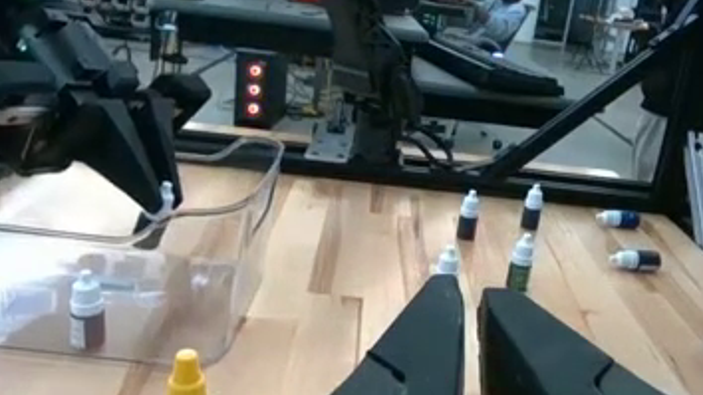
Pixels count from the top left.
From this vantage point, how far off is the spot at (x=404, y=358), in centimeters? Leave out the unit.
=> 7.4
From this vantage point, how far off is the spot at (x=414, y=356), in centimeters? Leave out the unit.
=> 7.4
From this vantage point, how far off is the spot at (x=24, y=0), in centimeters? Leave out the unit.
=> 39.9
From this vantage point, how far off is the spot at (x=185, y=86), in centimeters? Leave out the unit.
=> 45.0
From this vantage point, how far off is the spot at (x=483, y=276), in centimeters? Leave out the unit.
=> 54.1
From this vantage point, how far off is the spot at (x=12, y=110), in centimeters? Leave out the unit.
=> 38.1
